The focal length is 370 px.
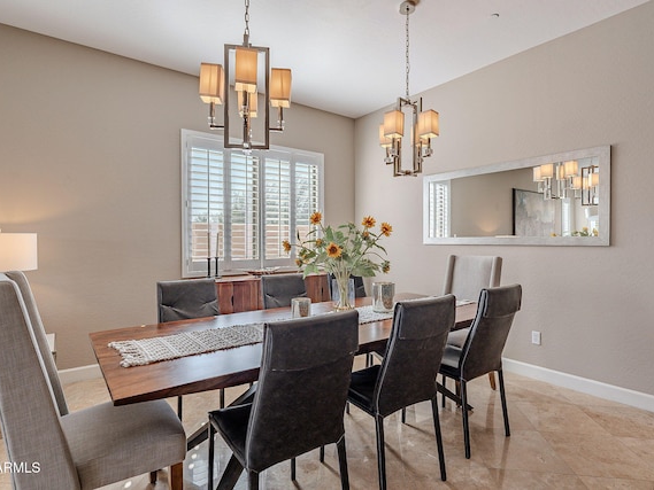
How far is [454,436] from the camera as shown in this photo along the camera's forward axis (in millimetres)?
2361

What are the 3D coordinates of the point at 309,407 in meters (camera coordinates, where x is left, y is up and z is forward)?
(0.07, -0.62, 1.42)

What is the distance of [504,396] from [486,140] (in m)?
2.46

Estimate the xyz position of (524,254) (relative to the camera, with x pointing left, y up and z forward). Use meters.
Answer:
(-1.81, -0.09, 3.44)

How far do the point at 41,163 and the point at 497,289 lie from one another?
3556 millimetres

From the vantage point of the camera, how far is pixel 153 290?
359 cm

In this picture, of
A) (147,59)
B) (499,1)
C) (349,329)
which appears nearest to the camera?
(349,329)

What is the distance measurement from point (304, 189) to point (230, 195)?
40.5 inches

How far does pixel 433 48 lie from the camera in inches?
130

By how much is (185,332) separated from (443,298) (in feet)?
4.41

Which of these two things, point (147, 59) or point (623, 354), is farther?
point (147, 59)

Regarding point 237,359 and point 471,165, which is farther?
point 471,165

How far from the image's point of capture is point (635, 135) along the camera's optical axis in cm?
275

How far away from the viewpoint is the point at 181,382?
1.31 metres

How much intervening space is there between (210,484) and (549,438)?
2.01m

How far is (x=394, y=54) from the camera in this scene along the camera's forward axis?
3402 millimetres

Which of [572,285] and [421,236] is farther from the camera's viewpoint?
[421,236]

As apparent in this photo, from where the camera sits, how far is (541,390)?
3078 mm

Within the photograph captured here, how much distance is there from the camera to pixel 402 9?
272cm

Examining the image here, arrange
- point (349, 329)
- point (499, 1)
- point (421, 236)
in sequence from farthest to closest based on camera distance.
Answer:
point (421, 236), point (499, 1), point (349, 329)

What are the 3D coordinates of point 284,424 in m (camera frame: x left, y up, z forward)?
(0.16, -0.66, 1.38)

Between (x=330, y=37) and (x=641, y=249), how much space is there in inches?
114

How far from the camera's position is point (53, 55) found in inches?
123
